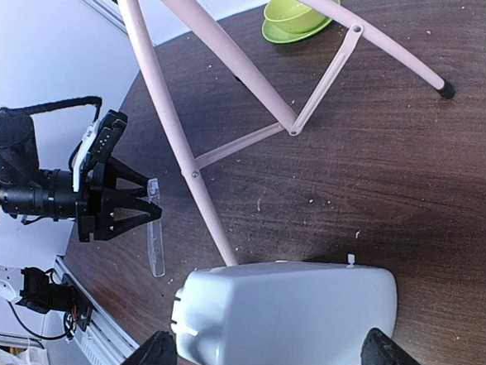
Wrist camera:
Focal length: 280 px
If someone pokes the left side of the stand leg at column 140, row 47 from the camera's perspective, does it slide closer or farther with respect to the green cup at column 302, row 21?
closer
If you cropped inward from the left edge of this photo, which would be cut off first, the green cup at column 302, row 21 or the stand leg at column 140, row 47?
the stand leg
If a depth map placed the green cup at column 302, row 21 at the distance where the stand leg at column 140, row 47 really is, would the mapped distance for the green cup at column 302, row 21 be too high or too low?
too low
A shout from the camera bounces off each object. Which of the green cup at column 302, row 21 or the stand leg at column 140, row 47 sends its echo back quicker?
the stand leg
